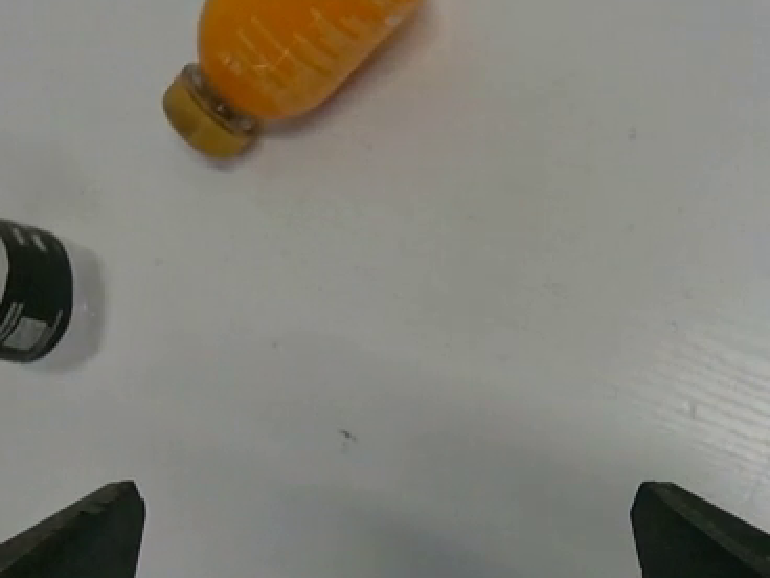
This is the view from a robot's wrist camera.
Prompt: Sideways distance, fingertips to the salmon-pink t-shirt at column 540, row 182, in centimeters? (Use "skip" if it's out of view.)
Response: skip

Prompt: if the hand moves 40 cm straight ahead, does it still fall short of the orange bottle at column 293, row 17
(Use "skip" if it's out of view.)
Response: no

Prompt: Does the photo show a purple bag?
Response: no

